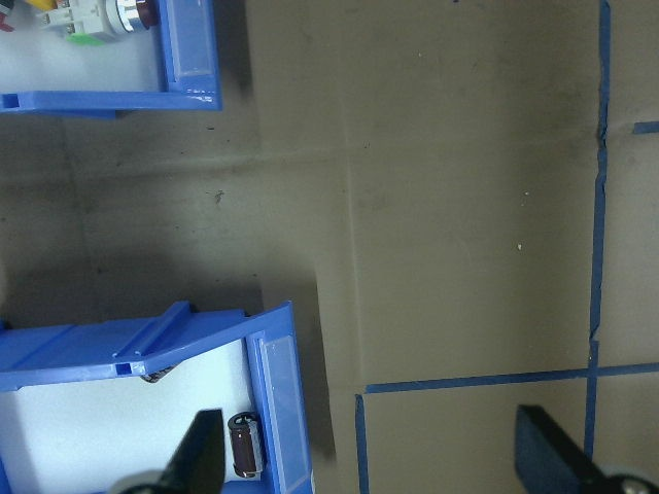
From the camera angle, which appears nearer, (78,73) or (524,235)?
(78,73)

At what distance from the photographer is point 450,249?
45.5 cm

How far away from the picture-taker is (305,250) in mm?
455

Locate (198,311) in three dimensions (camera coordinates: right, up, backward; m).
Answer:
(-0.133, -0.064, -0.468)

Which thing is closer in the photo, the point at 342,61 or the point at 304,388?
the point at 342,61

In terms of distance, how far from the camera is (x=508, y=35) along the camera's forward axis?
1.359 feet

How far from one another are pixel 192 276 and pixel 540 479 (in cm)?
38.6

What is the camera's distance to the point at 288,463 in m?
0.412

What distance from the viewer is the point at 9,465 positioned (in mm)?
480

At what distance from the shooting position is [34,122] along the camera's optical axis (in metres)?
0.431

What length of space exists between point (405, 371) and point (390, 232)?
0.144m

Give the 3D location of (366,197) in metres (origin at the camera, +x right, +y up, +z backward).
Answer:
(0.030, 0.046, -0.444)

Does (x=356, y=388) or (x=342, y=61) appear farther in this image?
(x=356, y=388)

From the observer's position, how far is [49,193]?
445 millimetres

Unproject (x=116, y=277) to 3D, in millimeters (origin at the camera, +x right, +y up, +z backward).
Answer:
(-210, -30, -462)

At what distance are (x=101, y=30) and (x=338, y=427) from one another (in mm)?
417

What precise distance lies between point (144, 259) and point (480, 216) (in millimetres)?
323

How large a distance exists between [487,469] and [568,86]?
0.392 metres

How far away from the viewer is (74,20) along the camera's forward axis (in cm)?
35.3

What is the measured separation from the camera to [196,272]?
0.460 metres

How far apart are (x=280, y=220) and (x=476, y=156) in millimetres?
190
